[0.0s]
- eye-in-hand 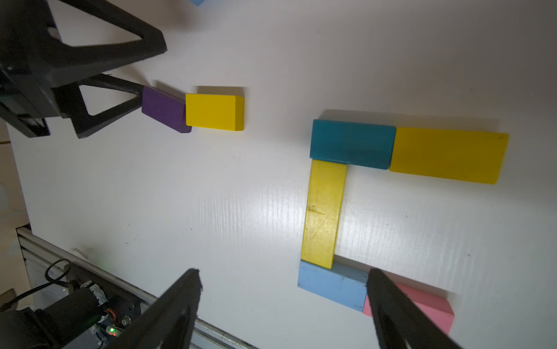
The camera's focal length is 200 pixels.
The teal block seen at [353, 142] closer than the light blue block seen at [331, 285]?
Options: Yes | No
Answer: Yes
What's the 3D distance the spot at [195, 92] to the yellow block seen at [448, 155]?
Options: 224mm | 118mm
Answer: 224mm
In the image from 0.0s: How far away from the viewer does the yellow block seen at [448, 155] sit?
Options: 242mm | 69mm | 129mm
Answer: 129mm
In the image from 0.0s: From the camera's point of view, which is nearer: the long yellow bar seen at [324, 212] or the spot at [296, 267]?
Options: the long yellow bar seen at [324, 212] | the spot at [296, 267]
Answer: the long yellow bar seen at [324, 212]
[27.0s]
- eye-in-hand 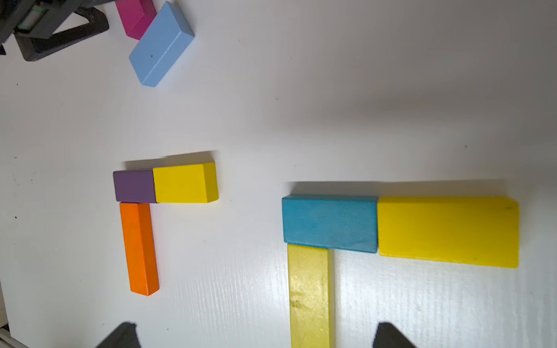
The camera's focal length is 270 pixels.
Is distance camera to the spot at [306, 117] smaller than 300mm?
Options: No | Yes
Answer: Yes
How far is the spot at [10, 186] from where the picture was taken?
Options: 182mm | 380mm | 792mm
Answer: 380mm
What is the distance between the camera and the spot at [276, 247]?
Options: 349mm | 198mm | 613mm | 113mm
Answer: 198mm
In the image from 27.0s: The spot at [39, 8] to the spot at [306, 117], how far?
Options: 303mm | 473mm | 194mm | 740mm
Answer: 194mm
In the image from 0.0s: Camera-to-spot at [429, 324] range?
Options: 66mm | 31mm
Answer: 66mm
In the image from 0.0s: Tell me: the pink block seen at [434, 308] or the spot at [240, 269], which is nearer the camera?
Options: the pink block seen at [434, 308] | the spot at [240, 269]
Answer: the pink block seen at [434, 308]
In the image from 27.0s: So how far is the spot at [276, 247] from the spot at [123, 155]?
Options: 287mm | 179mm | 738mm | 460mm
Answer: 179mm
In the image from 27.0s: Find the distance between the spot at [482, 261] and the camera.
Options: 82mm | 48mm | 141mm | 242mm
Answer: 141mm
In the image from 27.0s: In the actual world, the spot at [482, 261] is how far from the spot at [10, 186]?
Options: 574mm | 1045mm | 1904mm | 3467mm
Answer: 574mm
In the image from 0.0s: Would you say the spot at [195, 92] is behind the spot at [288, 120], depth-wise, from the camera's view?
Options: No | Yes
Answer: Yes
